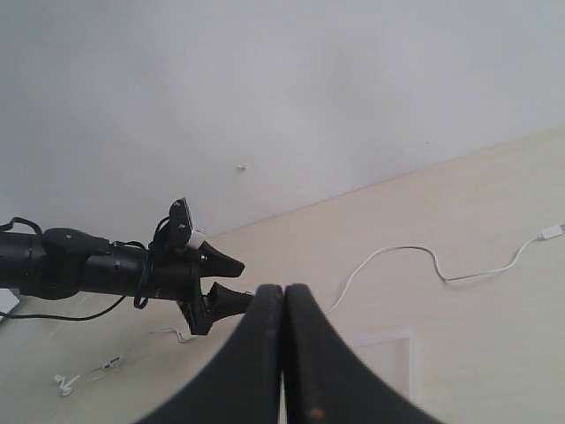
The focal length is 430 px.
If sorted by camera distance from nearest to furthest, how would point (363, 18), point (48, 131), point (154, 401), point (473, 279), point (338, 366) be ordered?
point (338, 366) → point (473, 279) → point (154, 401) → point (363, 18) → point (48, 131)

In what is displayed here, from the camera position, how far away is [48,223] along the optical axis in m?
1.126

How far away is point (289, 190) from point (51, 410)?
1.747 feet

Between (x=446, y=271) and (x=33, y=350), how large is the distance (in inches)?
33.66

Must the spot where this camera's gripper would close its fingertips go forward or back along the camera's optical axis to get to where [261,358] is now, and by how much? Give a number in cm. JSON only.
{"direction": "back", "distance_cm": 4.0}

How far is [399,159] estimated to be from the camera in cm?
74.3

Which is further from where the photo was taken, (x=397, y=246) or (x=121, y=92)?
(x=121, y=92)

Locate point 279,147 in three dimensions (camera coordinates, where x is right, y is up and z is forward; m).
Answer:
(-0.003, 0.087, 0.801)

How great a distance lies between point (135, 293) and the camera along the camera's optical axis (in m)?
0.480

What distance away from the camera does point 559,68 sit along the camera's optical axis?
59.8 cm

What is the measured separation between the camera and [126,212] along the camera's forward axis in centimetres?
102.2

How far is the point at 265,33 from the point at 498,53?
1.116 ft

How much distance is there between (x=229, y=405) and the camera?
65 millimetres

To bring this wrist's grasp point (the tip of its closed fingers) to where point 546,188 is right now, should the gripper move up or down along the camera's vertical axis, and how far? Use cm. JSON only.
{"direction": "up", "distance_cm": 4.0}

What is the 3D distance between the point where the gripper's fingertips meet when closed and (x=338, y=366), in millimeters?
44

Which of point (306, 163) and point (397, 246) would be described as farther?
point (306, 163)

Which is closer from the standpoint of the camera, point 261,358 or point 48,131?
point 261,358

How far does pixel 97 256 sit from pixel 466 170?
0.529 meters

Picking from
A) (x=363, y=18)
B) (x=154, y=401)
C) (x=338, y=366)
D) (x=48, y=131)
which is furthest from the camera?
(x=48, y=131)

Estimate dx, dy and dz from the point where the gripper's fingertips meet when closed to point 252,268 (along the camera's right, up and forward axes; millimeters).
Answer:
(-49, -95, 627)

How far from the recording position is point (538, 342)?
0.375 metres

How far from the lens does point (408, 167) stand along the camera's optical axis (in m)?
0.746

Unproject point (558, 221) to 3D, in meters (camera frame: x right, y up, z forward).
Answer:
(0.305, -0.029, 0.484)

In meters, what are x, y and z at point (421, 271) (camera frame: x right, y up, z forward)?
(0.168, -0.092, 0.524)

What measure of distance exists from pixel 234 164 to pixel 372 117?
286 mm

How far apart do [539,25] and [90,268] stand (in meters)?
0.625

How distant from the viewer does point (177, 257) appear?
49.4 centimetres
